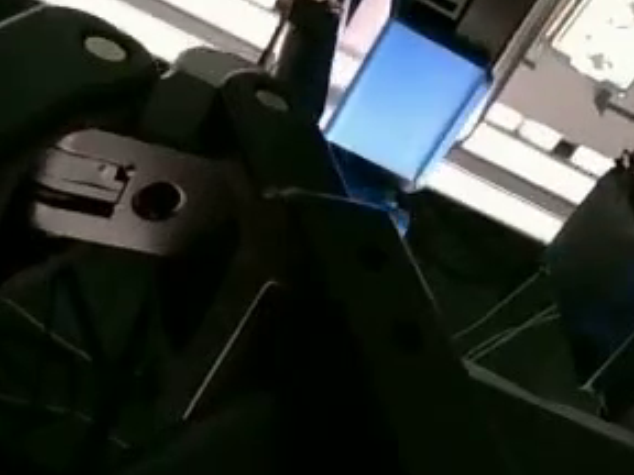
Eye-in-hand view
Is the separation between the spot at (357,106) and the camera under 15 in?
yes
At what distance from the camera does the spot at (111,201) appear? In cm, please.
Depth: 10.0 cm.
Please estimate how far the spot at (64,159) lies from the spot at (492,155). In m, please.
Around 0.258 m.
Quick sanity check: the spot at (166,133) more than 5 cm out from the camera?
yes
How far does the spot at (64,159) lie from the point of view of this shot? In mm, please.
It's 97 mm away.
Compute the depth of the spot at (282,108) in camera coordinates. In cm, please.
The camera is 11.1 cm from the spot at (282,108).
